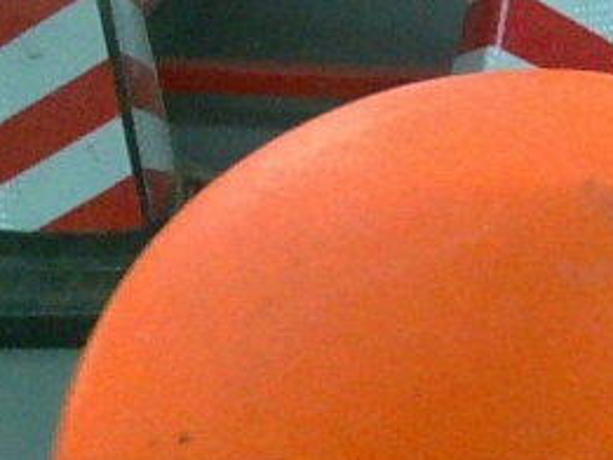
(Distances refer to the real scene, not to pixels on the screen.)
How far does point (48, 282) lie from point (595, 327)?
104.8 centimetres

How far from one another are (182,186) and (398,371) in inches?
46.75

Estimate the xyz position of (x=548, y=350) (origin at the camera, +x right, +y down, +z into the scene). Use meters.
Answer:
(0.020, 0.010, 0.076)

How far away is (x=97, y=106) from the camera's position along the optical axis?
1.031 metres

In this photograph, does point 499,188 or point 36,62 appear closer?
point 499,188

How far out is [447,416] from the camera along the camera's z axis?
7.3 centimetres

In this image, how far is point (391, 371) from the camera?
0.253 feet

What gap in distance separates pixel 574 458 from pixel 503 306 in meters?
0.015

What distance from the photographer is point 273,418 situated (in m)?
0.077

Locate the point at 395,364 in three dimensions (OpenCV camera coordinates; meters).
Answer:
(0.007, 0.011, 0.077)

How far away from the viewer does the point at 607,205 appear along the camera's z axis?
8.7 centimetres

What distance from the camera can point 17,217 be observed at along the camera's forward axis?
107.4cm

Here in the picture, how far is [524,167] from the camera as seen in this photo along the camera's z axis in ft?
0.301

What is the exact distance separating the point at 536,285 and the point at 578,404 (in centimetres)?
1.2

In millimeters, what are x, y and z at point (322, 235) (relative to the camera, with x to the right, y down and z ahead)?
(1, 1, 88)

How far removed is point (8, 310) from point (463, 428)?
1.033m

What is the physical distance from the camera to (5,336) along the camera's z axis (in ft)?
3.485

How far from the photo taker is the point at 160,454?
77mm
